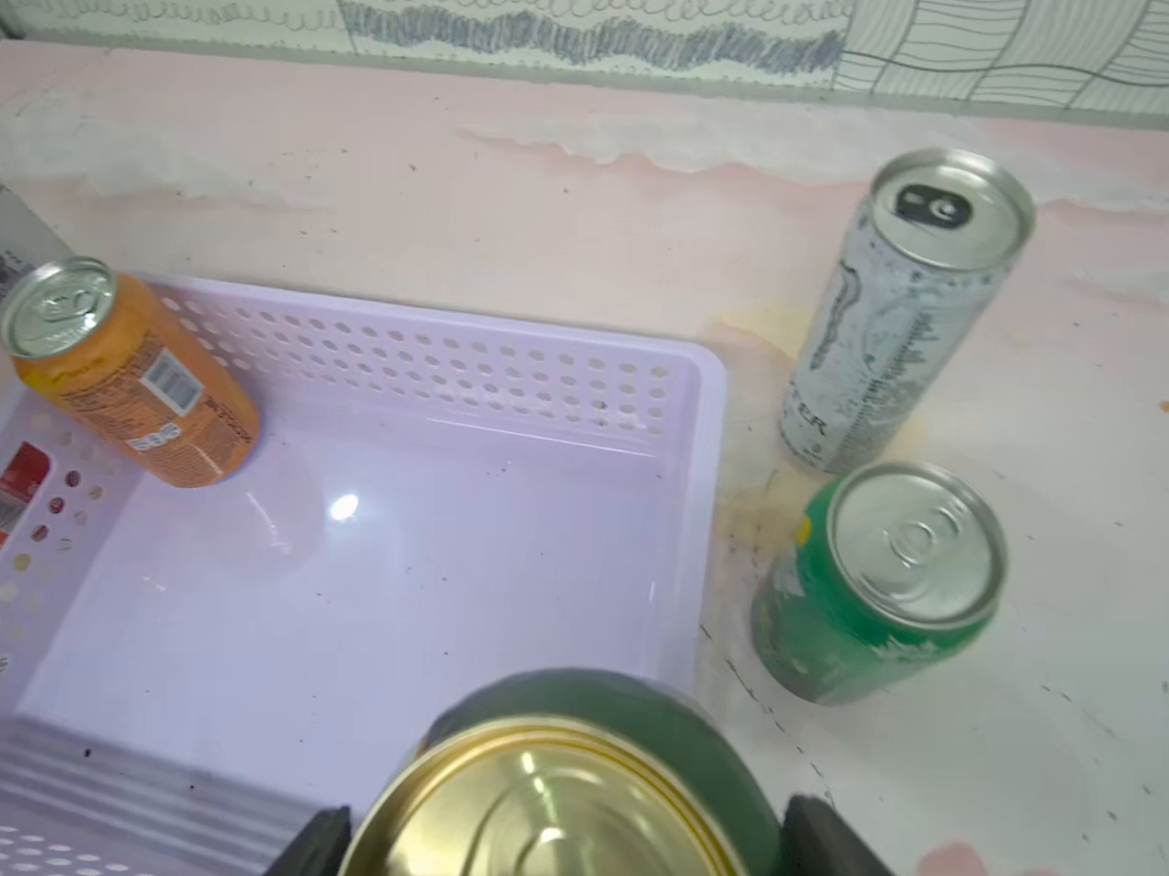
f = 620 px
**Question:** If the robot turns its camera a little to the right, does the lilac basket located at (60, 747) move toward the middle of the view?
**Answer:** no

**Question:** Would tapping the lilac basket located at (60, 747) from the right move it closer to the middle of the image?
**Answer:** no

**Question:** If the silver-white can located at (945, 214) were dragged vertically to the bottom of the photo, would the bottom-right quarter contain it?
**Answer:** yes

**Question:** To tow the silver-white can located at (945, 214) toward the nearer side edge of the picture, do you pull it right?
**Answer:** yes

